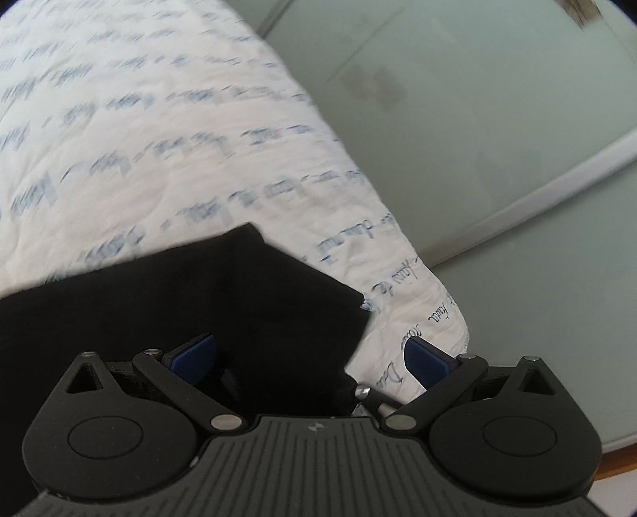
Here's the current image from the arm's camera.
The surface at 199,305 sits 16.2 cm from the camera.
The range from the camera to the surface at 285,135 is 28.4 cm.
Of the surface at 301,97 and the surface at 74,204, the one sitting further away is the surface at 301,97.
